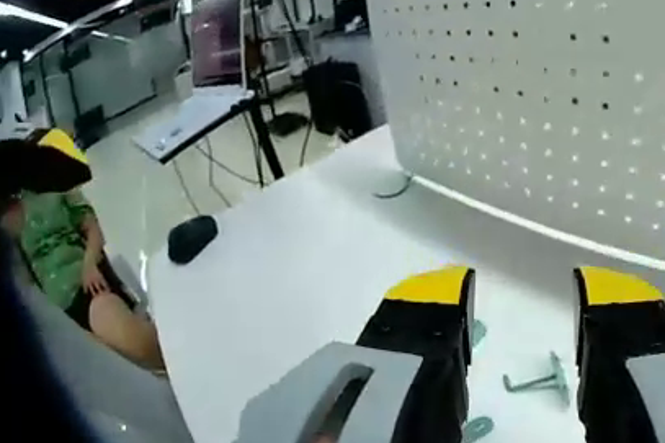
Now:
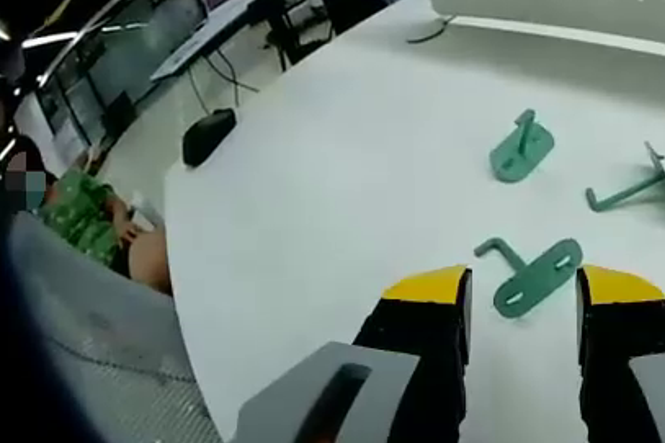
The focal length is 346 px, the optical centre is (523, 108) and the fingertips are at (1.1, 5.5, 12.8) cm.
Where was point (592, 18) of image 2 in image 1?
[548, 207]
